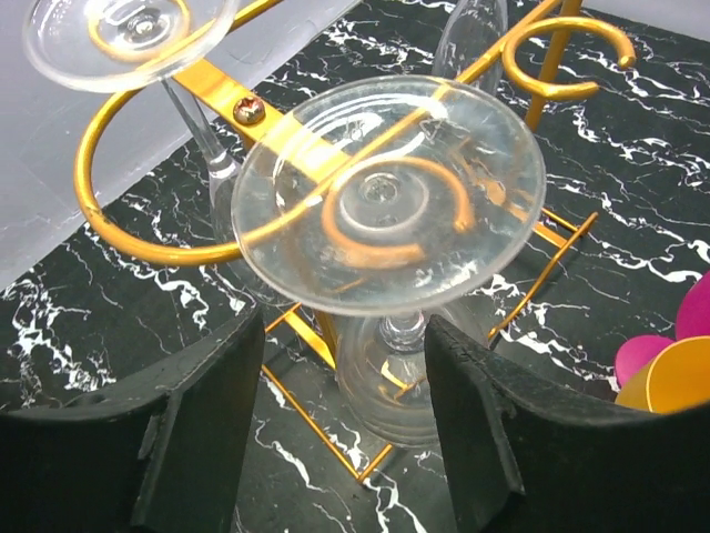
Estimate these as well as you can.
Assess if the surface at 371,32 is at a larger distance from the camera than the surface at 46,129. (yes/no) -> Yes
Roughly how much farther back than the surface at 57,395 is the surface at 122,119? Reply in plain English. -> The surface at 122,119 is 10.6 cm farther back.
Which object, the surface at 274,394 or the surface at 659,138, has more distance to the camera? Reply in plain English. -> The surface at 659,138.
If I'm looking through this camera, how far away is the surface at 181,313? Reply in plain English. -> I'd say 47.6 cm.
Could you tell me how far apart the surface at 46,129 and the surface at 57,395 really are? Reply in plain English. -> 29.8 cm
